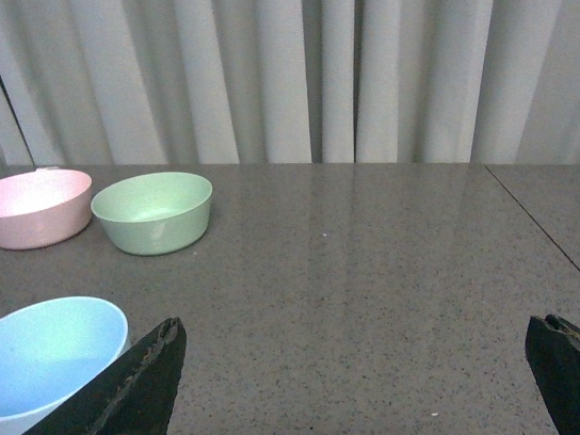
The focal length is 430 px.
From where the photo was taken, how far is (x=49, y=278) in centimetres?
38.9

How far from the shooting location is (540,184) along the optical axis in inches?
21.49

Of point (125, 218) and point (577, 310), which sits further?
point (125, 218)

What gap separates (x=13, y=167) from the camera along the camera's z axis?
2.136ft

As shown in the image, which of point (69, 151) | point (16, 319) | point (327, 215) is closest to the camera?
point (16, 319)

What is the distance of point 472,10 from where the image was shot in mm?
514

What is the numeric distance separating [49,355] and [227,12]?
18.51 inches

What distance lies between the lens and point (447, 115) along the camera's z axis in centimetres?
59.4

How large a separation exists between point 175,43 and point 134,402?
583 mm

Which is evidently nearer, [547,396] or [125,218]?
[547,396]

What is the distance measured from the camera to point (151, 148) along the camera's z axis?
64.2cm

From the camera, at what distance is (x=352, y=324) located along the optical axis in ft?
1.050

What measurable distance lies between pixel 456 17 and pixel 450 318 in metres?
0.400

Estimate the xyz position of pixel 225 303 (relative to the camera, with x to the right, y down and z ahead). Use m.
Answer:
(-0.053, 0.071, 0.350)

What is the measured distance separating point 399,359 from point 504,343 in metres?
0.081

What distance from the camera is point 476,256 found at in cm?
40.0

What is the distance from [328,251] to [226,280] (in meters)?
0.104

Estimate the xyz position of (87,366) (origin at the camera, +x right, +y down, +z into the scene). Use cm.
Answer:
(-11.6, 8.6, 24.5)

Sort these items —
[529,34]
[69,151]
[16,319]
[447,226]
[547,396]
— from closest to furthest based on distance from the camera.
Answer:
1. [547,396]
2. [16,319]
3. [447,226]
4. [529,34]
5. [69,151]

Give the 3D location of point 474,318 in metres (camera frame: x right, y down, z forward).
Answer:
(0.144, 0.079, 0.321)

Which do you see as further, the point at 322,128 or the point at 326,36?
the point at 322,128

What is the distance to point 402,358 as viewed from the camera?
0.287m

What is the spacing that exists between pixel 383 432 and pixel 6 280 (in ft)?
1.145
